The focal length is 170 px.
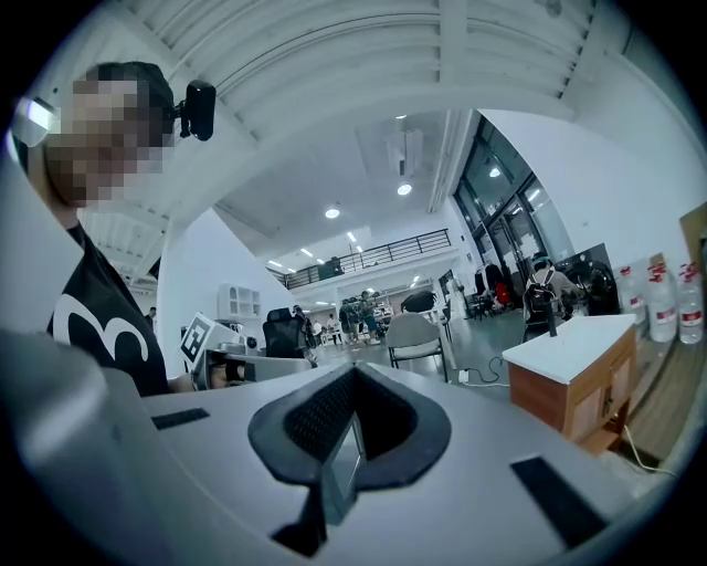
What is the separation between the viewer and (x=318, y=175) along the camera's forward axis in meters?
4.824

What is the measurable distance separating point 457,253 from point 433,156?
3.818m

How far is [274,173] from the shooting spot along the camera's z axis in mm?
4326

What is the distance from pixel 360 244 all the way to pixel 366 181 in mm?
2745

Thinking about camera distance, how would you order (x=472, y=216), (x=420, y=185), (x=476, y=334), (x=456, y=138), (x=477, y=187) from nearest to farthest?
(x=476, y=334)
(x=456, y=138)
(x=477, y=187)
(x=472, y=216)
(x=420, y=185)

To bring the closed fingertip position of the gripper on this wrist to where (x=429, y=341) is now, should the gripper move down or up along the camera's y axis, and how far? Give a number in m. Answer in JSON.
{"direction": "down", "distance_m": 0.438}

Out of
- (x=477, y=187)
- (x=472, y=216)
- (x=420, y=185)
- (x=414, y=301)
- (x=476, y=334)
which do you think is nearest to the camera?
(x=414, y=301)

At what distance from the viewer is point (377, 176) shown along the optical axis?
524.2 cm

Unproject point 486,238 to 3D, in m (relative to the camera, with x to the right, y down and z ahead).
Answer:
(4.243, -1.340, 4.387)

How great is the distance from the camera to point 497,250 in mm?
3925

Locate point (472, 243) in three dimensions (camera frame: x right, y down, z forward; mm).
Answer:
(4188, -1287, 5067)

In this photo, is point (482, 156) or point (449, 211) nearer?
point (482, 156)

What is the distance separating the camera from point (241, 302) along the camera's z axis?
320.0 centimetres

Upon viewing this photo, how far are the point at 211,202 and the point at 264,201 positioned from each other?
176.15 inches

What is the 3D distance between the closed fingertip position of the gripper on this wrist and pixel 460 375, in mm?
1916

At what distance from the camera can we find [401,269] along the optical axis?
656.1 cm

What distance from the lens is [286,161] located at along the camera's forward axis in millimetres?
4110

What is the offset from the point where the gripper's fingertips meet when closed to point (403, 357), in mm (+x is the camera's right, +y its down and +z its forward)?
(457, 636, 1266)

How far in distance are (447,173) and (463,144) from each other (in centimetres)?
141.9

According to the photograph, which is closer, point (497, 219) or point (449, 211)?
point (497, 219)

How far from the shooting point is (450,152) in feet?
12.642

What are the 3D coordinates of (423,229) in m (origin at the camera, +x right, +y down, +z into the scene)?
(3.085, -2.233, 6.811)

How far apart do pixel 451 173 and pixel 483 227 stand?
2.102 m

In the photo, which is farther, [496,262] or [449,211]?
[449,211]

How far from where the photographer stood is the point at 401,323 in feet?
4.269

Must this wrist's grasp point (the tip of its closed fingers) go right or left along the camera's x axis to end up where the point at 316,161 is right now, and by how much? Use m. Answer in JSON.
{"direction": "left", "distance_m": 1.106}

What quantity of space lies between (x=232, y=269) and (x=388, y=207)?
6212 mm
